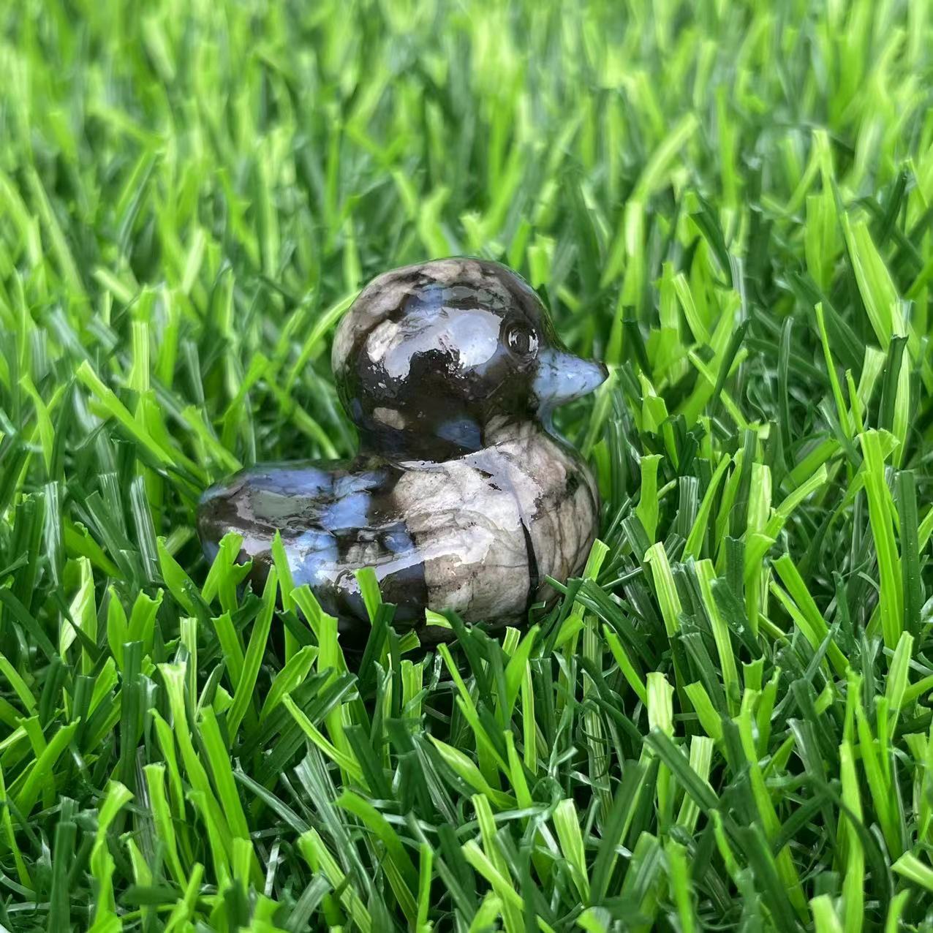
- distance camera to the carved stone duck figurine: 6 inches
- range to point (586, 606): 6 inches
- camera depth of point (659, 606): 6 inches
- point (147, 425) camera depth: 7 inches
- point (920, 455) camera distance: 7 inches
